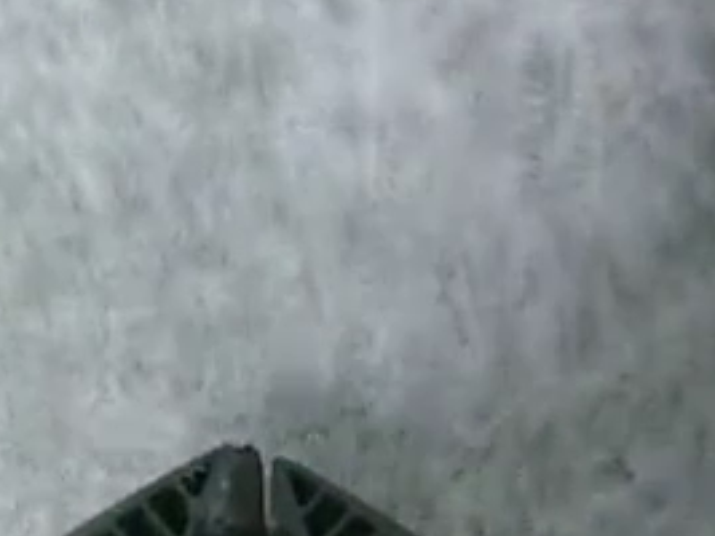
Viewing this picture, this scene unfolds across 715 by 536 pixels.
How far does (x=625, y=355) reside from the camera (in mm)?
143

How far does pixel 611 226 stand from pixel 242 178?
4.5cm

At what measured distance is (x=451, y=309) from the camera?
142 mm

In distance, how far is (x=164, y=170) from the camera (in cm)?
14.3

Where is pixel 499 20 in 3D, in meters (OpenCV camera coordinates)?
(0.017, -0.030, 0.148)

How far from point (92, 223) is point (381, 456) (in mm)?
43

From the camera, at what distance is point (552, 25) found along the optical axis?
14.8 cm

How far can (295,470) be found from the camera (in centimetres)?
12.4

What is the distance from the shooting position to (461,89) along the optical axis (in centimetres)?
14.6

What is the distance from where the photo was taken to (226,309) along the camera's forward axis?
0.141m

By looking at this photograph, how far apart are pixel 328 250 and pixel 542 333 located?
0.089 ft

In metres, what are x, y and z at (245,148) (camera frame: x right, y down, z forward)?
(-0.013, -0.014, 0.144)

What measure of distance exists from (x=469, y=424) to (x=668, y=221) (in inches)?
1.35

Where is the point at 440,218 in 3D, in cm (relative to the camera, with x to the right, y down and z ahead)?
(1.0, -0.6, 14.4)

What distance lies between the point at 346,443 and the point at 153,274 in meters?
0.030

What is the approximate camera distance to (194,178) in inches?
5.63

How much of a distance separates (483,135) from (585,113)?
1.3 centimetres

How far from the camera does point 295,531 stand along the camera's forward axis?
115mm
